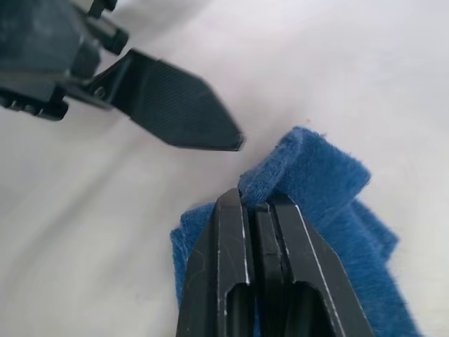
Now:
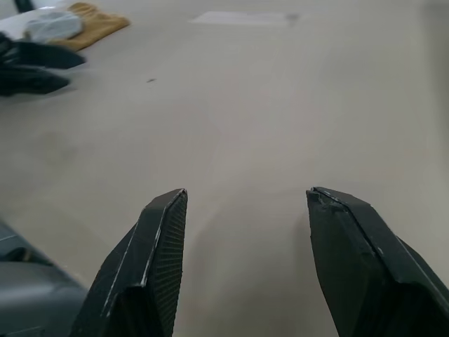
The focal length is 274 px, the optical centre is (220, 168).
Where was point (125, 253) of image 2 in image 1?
on the gripper
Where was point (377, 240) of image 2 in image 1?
on the gripper
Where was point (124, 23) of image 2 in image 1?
out of view
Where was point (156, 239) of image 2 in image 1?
on the gripper
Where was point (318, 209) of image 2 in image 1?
on the gripper
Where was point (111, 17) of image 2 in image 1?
out of view
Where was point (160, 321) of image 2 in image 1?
on the gripper
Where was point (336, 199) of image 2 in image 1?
on the gripper
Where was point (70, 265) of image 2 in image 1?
out of view
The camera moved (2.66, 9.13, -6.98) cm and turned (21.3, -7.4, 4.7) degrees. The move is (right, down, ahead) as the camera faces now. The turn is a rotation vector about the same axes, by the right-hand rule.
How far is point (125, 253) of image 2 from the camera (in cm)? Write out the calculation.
Same point in image 1: it moves with the camera, so can't triangulate
Depth by eye ≈ 6.4 cm
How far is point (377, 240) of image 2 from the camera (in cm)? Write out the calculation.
Same point in image 1: it moves with the camera, so can't triangulate
Depth by eye ≈ 6.2 cm
